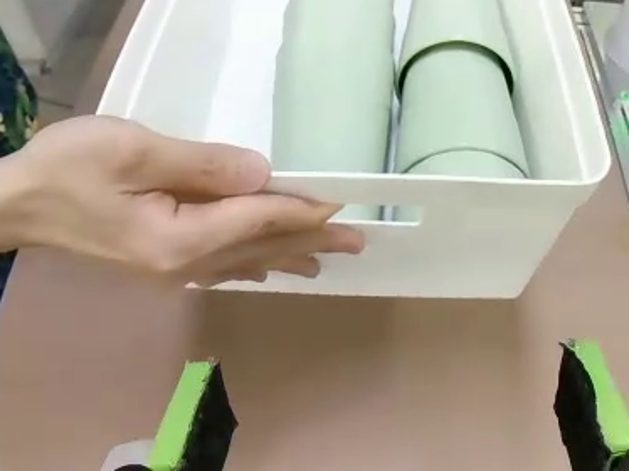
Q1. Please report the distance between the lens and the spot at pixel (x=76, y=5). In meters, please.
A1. 2.230 m

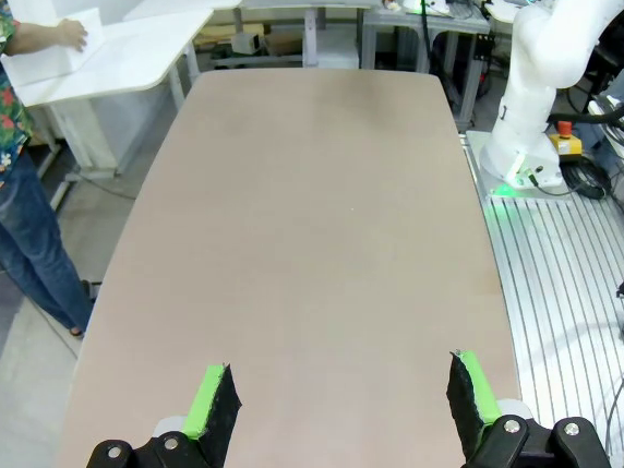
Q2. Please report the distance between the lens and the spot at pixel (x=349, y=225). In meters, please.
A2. 0.619 m

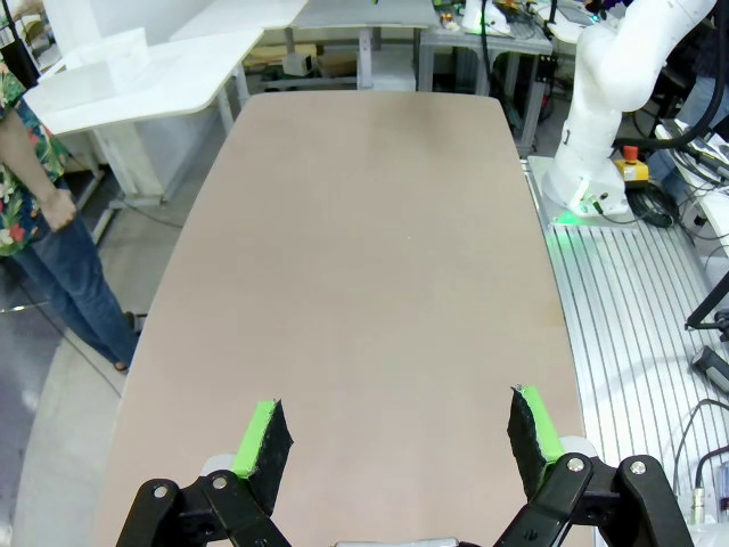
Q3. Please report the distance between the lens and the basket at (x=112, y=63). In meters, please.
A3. 1.081 m

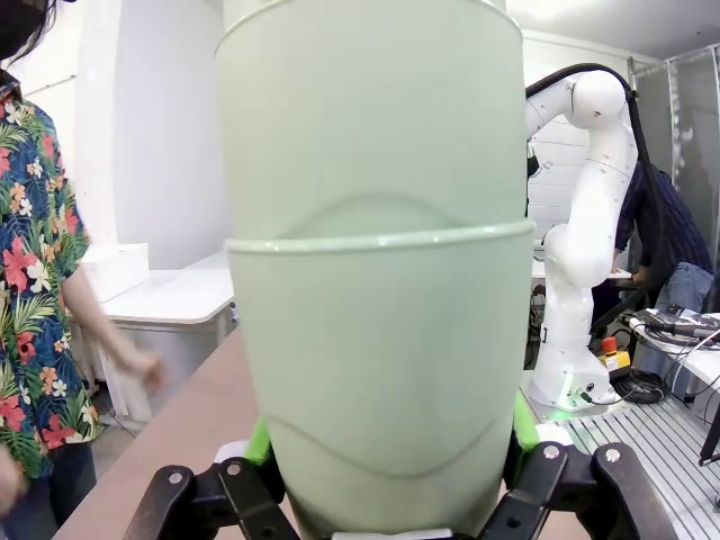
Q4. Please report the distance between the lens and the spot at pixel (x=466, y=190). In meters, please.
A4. 0.073 m

